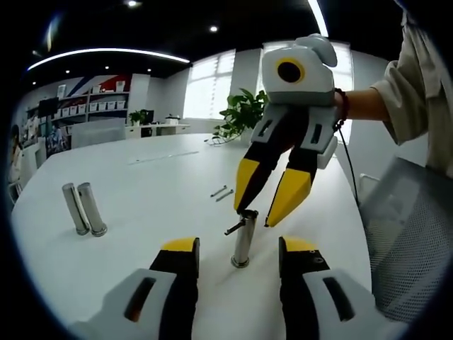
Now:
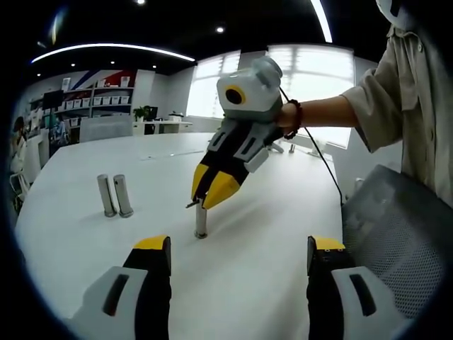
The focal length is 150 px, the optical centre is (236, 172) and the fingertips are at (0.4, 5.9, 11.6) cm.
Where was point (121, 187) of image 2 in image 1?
[87, 198]
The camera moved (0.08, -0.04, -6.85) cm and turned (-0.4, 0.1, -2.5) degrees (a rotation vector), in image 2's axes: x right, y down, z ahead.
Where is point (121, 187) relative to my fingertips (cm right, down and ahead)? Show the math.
In image 1: (87, 198)
Lens distortion: too large to triangulate
Estimated depth ≈ 16.9 cm
Right of the camera ≈ -16.6 cm
Down from the camera ≈ 2.1 cm
From the fingertips = (right, down, depth) - fingertips = (-16.6, 2.1, 16.9) - (0.4, 5.9, 11.6) = (-17.0, -3.8, 5.3) cm
Between the fingers? no
